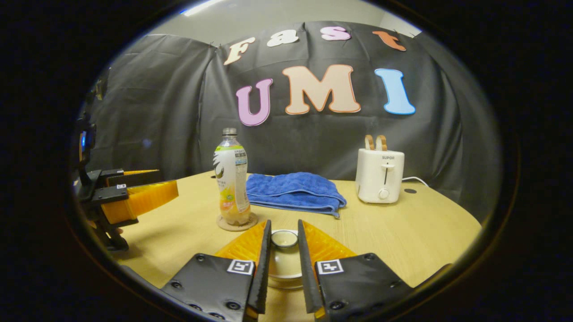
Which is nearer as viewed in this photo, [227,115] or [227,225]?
[227,225]

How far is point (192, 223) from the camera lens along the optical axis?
0.843 ft

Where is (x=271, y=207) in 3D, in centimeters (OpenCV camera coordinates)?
(-4.5, 13.3, 37.8)

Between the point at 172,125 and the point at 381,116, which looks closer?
the point at 381,116

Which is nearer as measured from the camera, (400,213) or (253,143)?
(400,213)

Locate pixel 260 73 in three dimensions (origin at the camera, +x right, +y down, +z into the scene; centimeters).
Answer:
(-18.4, -71.2, 79.0)

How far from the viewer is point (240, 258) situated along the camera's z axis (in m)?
0.07

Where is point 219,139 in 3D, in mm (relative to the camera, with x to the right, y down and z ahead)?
(-520, -220, 990)

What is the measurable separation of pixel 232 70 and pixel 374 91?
1.08 meters

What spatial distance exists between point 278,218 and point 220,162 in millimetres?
200

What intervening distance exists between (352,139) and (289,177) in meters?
0.43

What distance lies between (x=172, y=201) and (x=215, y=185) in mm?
228

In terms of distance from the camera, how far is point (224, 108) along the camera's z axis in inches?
37.47

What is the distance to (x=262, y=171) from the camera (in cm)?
89.8

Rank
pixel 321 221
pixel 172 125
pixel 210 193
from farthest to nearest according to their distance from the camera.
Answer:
pixel 172 125, pixel 210 193, pixel 321 221

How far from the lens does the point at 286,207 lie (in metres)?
0.37

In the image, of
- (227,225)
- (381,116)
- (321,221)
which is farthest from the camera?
(381,116)

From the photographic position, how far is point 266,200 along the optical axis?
1.295 feet

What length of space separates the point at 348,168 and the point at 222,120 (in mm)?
946

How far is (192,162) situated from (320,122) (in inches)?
39.87

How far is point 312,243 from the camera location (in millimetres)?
96

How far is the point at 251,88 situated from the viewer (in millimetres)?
846

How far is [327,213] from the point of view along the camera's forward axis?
0.33 metres
